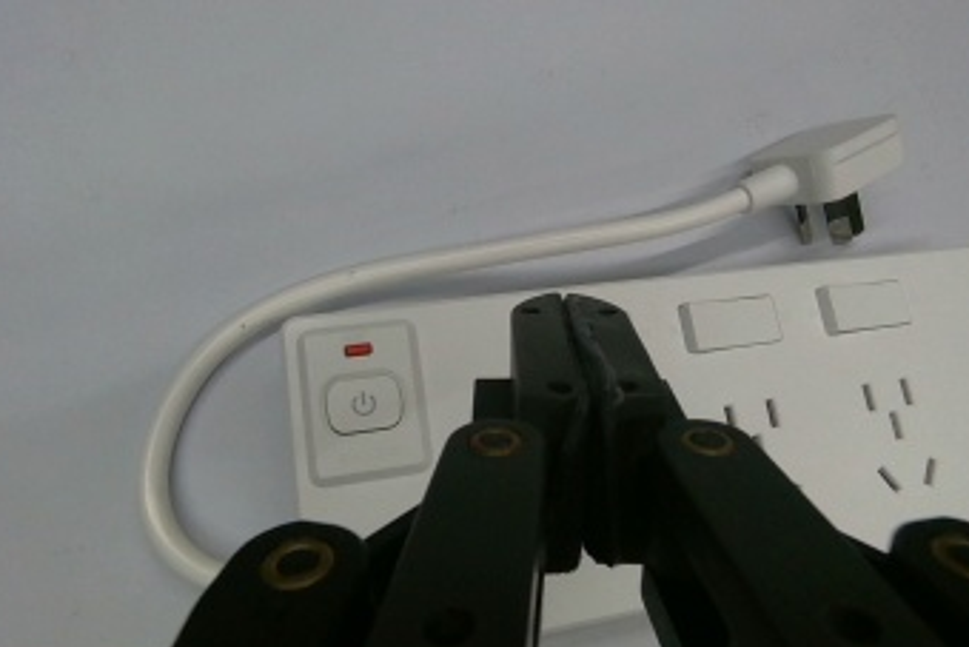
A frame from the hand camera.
Determine the physical width of the button located at column 363, row 406. In centimetres, please. Format: JSON
=> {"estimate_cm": 1.8}
Camera distance of the button located at column 363, row 406 (centimetres)? Format: JSON
=> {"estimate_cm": 15.1}
